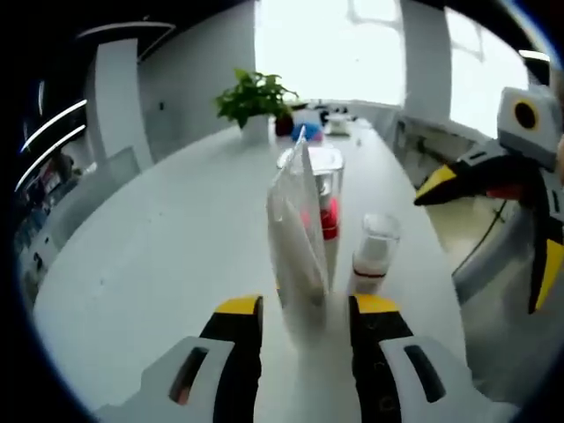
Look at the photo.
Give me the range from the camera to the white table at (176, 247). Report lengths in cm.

27.9 centimeters.

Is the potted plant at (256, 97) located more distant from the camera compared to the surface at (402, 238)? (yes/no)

Yes.

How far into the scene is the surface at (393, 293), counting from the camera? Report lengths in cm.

20.1 centimeters.

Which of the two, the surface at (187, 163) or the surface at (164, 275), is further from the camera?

The surface at (187, 163).

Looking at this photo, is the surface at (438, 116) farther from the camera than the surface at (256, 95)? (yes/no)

Yes.

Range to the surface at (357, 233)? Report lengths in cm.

29.4 centimeters.

